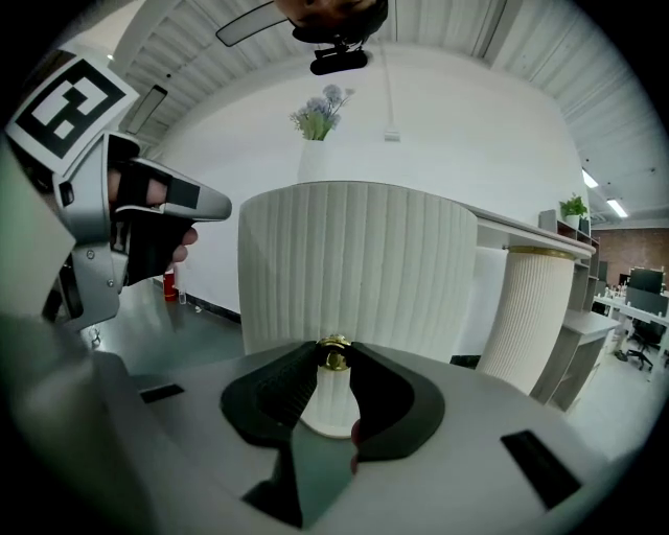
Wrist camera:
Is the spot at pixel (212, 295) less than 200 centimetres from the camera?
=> Yes
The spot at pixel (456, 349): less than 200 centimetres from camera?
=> Yes
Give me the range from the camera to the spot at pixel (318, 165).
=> Approx. 36.1 centimetres
